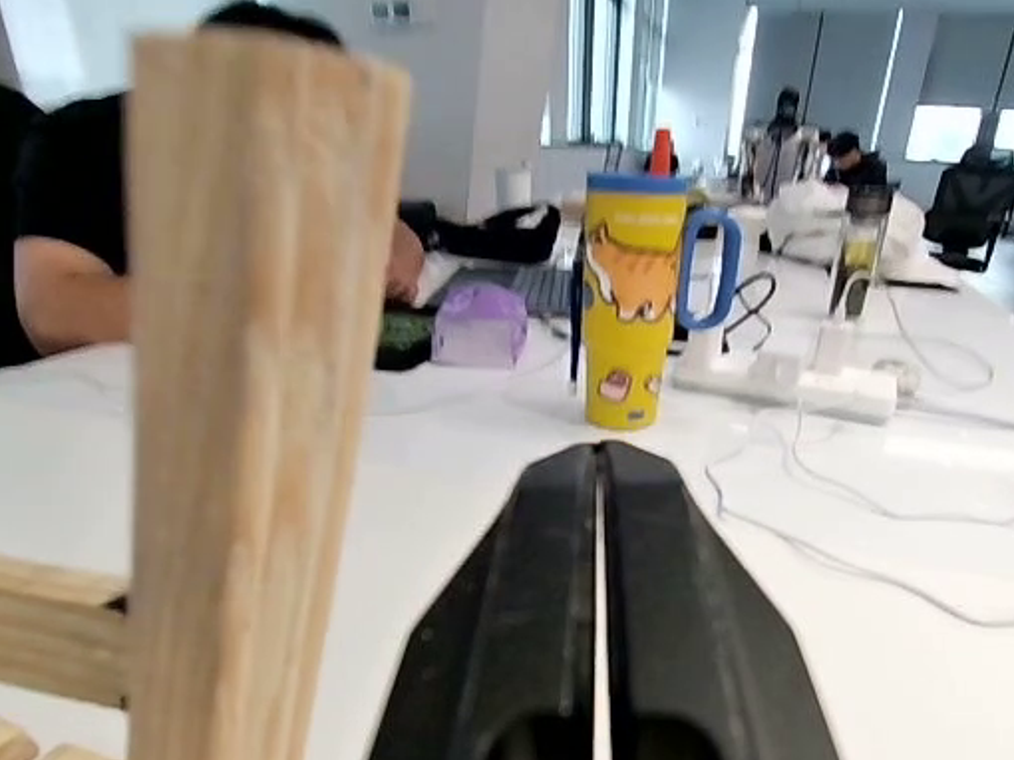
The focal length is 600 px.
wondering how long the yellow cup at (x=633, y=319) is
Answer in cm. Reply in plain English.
Best guess, 20.6 centimeters.

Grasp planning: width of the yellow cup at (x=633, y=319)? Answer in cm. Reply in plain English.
7.6 centimeters

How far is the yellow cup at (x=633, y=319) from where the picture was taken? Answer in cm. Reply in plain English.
Roughly 49.6 centimeters from the viewpoint.

